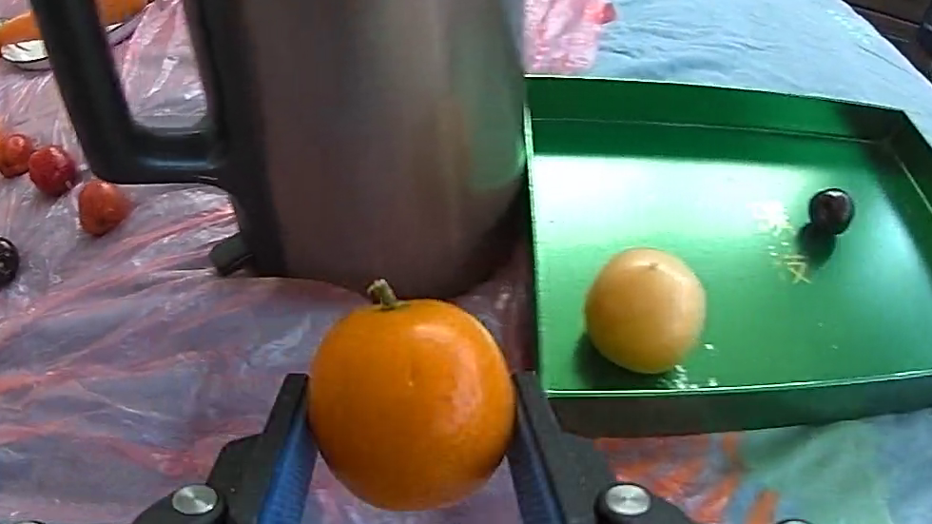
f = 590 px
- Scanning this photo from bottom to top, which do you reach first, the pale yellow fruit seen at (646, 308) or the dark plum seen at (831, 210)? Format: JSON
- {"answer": "the pale yellow fruit"}
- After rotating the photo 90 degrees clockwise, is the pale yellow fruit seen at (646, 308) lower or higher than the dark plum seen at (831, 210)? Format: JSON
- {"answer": "higher"}
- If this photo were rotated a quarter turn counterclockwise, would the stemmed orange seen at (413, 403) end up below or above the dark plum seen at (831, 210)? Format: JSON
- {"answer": "below"}
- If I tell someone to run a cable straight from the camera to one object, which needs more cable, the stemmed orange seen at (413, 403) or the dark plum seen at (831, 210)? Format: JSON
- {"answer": "the dark plum"}
